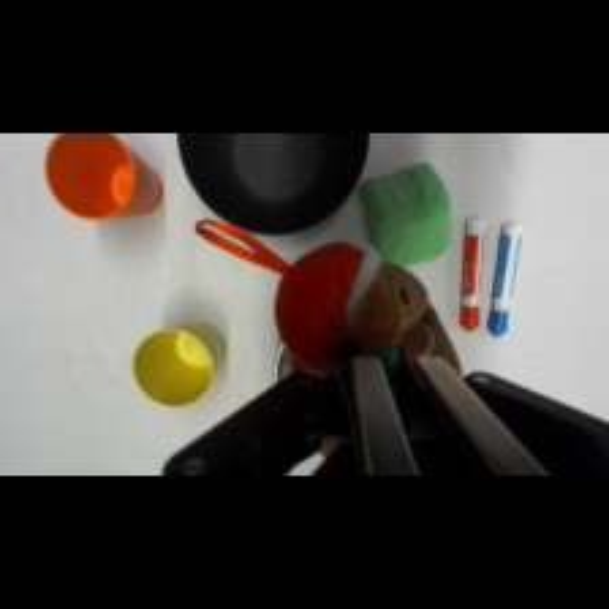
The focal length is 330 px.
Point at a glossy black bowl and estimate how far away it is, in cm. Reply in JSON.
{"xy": [259, 183], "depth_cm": 36.2}
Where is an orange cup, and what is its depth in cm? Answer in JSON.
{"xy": [93, 175], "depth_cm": 33.4}
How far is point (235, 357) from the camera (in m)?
0.400
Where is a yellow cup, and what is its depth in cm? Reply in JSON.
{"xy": [178, 365], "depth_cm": 38.9}
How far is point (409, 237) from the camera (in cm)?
33.4
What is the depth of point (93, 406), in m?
0.412
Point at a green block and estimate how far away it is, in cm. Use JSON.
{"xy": [409, 213], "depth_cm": 32.4}
